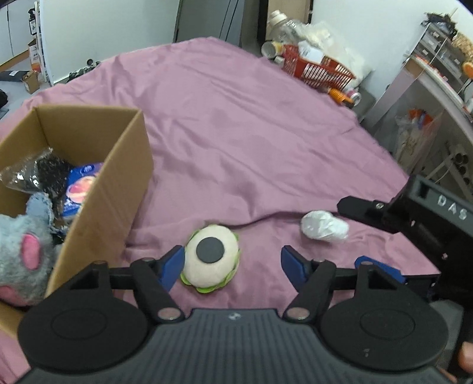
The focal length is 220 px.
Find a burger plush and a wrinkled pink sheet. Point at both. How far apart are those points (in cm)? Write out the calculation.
Burger plush: pixel (210, 259), depth ≈ 17.3 cm
Wrinkled pink sheet: pixel (236, 124), depth ≈ 31.7 cm
Offset in the image plane ≈ 16.1 cm
Depth offset = 31.7 − 17.3 = 14.4 cm
Straight-line distance = √(offset in the image plane² + depth offset²) = √(16.1² + 14.4²) = 21.6 cm
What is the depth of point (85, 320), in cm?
4.8
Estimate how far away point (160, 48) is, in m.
0.414
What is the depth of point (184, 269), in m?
0.175
